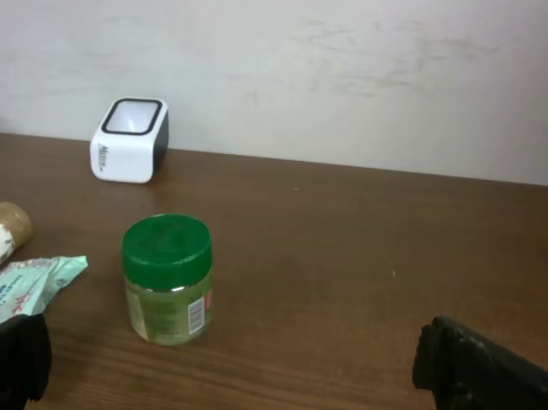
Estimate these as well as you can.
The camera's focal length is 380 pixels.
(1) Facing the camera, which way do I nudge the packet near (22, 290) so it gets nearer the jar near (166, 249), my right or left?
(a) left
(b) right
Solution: (a)
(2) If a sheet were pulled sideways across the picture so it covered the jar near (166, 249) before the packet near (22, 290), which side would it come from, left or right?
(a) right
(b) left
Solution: (a)
